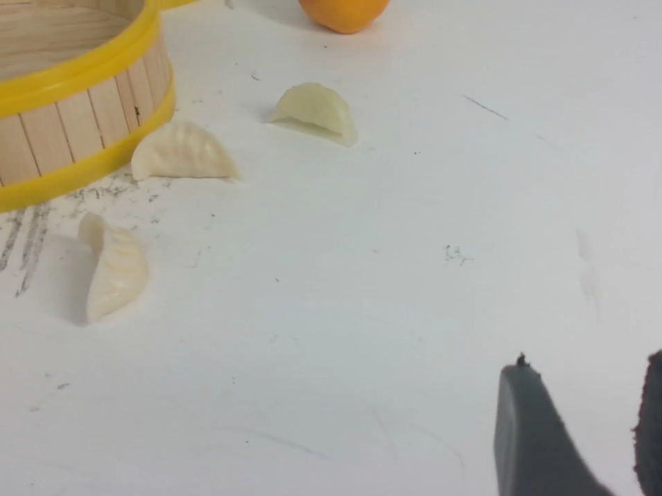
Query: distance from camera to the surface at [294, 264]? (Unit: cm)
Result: 31.3 cm
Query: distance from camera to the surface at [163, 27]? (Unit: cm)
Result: 51.9 cm
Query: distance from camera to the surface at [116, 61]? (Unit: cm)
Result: 34.4 cm
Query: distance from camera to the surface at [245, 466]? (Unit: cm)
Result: 23.2 cm
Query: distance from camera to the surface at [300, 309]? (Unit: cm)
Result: 29.0 cm
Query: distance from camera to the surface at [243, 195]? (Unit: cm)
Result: 35.4 cm
